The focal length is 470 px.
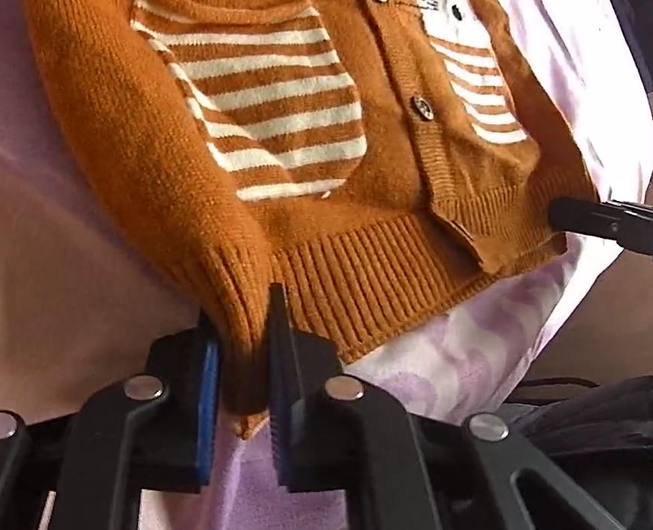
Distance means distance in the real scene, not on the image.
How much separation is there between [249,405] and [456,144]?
5.69 inches

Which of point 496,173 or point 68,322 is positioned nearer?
point 68,322

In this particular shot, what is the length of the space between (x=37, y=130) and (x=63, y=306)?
0.156 feet

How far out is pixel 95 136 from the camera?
9.4 centimetres

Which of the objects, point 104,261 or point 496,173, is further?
point 496,173

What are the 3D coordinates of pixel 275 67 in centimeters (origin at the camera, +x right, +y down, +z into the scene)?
(-1.6, -6.6, 14.6)

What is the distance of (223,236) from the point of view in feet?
0.33

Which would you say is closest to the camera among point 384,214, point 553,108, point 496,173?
point 384,214

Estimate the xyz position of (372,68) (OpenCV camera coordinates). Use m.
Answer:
(0.020, -0.076, 0.172)

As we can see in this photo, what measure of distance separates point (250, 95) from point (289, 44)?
2.8 centimetres

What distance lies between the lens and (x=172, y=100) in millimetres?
103

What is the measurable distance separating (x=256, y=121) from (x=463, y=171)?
101 mm

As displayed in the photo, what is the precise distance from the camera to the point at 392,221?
171mm

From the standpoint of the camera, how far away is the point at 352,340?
0.14 m

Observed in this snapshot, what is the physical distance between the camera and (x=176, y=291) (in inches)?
4.84

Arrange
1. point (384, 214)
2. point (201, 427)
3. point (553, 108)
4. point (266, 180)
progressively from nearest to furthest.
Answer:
point (201, 427) < point (266, 180) < point (384, 214) < point (553, 108)

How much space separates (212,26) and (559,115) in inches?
8.76

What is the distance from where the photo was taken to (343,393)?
0.266 ft

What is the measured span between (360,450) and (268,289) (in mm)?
55

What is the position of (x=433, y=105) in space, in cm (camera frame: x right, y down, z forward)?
(4.9, -6.8, 19.2)

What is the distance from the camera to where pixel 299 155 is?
0.15 meters

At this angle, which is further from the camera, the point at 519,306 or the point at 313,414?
the point at 519,306

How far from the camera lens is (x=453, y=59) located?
0.712 ft
